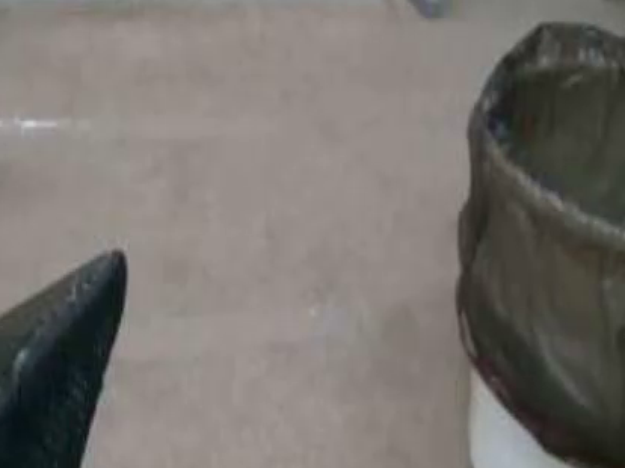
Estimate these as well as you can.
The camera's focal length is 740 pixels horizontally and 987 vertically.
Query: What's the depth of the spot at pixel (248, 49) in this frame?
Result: ~1311 millimetres
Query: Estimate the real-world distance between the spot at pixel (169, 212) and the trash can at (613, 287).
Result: ~603 millimetres
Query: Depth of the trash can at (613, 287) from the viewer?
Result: ~467 millimetres
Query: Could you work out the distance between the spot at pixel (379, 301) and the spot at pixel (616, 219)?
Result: ~269 millimetres
